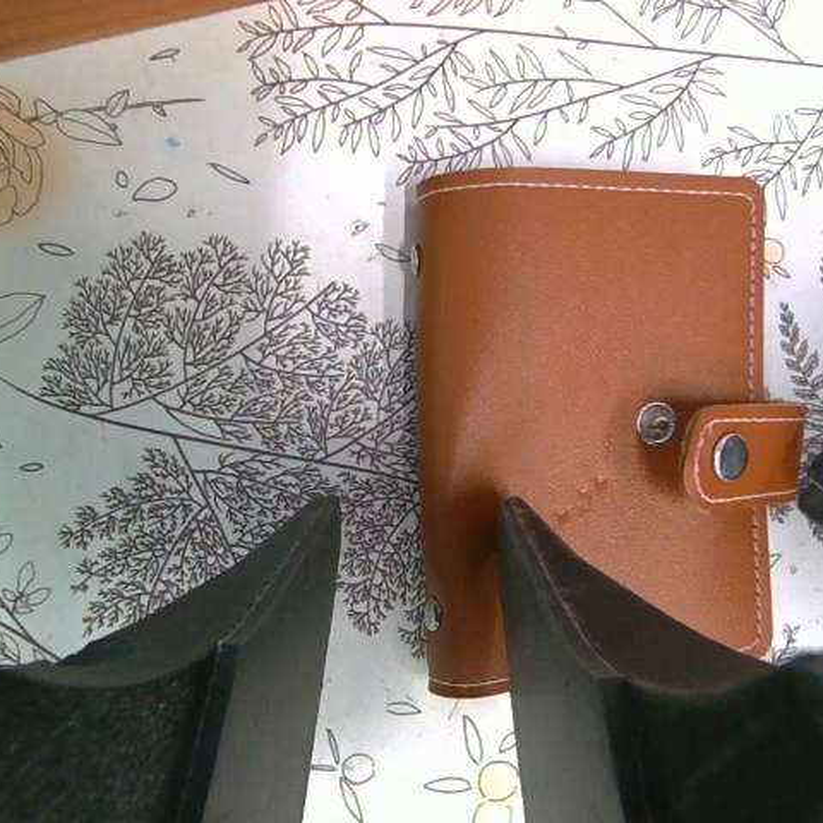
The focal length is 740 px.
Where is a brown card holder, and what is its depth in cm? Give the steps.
Position in the image: (588, 266)
Edge pixels: (418, 435), (802, 423)
Size in pixels = sqrt((802 - 418)^2 + (435 - 423)^2) = 384 px
True size ≈ 8.2 cm
Depth = focal length * true size / size in pixels = 740 * 8.2 / 384 = 15.8 cm
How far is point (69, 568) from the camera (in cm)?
14.0
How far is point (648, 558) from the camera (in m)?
0.16
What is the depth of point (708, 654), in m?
0.07
